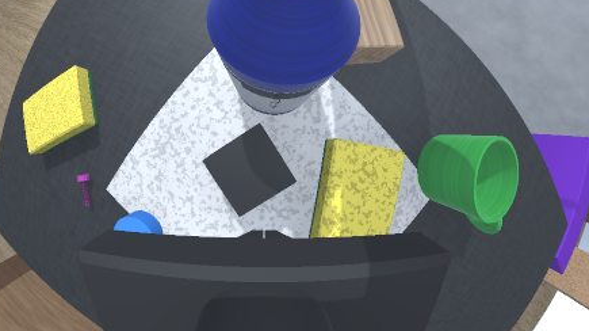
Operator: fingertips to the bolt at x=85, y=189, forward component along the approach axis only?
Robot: The bolt at x=85, y=189: 0.065 metres.
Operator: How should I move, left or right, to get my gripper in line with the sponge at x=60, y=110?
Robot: Looks like left.
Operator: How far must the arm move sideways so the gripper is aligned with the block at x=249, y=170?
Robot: That's 0.010 metres left.
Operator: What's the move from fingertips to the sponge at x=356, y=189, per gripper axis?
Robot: The move is 0.072 metres right, 0.021 metres up and 0.042 metres forward.
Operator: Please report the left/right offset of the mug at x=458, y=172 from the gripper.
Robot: Roughly 0.153 metres right.
